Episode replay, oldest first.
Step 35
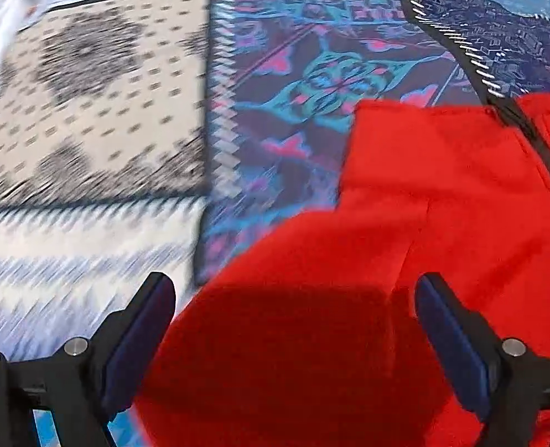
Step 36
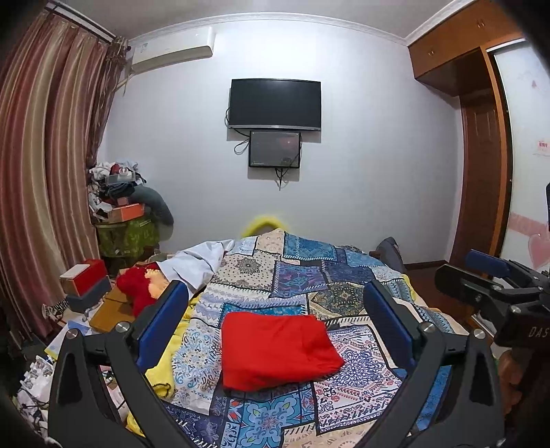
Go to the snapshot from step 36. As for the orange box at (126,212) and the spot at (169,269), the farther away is the orange box at (126,212).
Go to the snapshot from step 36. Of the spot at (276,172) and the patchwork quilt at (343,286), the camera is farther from the spot at (276,172).
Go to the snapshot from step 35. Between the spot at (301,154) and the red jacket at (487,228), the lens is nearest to the red jacket at (487,228).
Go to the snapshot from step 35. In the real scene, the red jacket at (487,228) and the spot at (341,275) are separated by 7.5 cm, point to point.
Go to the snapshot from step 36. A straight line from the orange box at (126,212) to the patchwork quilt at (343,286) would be 145.3 cm long.
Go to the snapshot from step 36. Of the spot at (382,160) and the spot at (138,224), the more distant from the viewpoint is the spot at (382,160).
